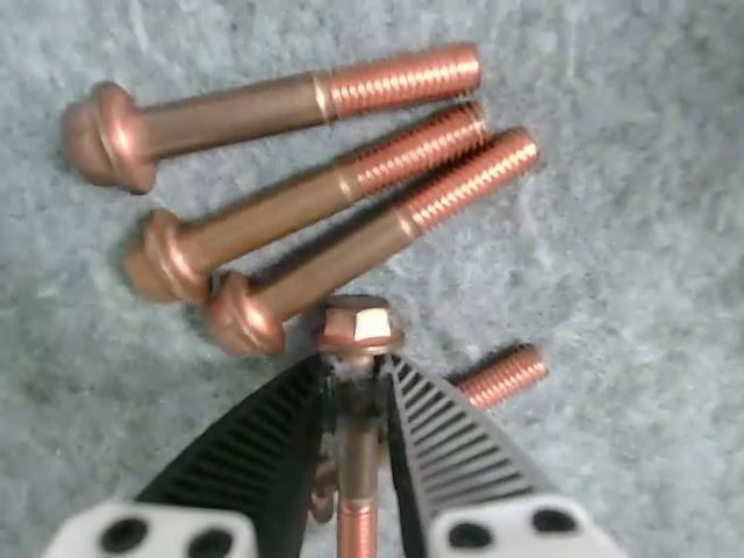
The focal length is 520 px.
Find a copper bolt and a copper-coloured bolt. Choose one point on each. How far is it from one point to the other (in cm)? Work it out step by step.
Copper bolt: at (247, 316), depth ≈ 10.6 cm
Copper-coloured bolt: at (114, 140), depth ≈ 9.1 cm
Offset across the image ≈ 3.7 cm
Depth offset = 10.6 - 9.1 = 1.5 cm
Straight-line distance = √(offset across the image² + depth offset²) = √(3.7² + 1.5²) = 4.0 cm
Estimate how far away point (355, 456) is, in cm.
12.0
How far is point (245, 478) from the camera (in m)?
0.086
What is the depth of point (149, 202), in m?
0.109
